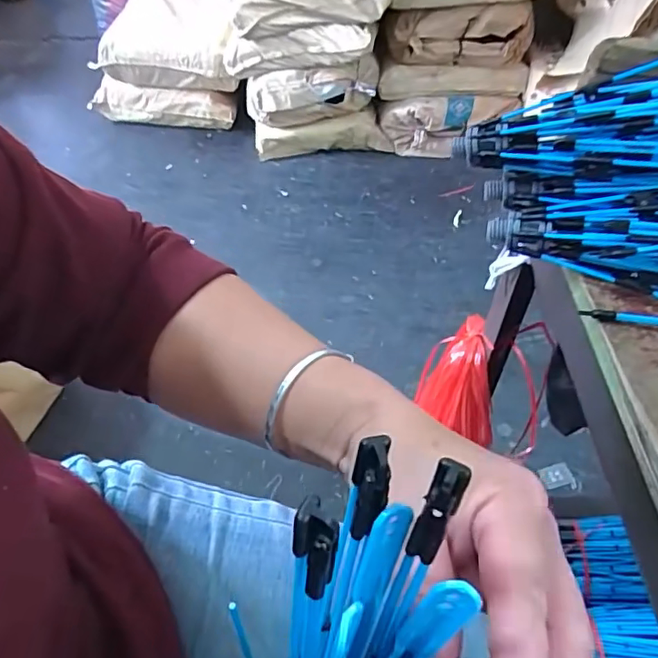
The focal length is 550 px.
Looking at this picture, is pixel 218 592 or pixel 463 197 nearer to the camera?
pixel 218 592

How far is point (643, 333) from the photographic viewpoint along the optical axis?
30.4 cm

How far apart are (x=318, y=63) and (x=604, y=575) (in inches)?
61.73

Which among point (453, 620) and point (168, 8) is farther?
point (168, 8)

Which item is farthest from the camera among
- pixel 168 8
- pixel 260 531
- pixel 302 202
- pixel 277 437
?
pixel 168 8

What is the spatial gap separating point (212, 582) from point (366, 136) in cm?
169.7

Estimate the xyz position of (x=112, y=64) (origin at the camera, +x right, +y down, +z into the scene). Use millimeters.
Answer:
(-761, -933, 1904)

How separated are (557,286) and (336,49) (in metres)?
1.44

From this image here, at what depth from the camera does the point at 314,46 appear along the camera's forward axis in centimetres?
165.5

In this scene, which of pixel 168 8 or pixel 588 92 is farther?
pixel 168 8

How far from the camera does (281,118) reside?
5.916 feet

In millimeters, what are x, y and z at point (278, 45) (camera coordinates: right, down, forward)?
(-157, -883, 1675)

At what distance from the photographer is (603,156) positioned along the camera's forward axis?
0.31m

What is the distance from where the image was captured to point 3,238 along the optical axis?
0.21 metres

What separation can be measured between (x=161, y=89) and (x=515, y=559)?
2155 millimetres

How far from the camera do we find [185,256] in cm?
29.3

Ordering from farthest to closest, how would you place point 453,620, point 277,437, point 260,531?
1. point 260,531
2. point 277,437
3. point 453,620

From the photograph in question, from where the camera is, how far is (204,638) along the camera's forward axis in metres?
0.32

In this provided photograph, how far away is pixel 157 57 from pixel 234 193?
1.762 ft

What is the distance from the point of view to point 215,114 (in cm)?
200.5

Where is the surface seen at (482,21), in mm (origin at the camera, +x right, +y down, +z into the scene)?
(448, -895, 1559)

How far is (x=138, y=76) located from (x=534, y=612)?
213.5 cm

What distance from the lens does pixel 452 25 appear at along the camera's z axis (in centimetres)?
156.7
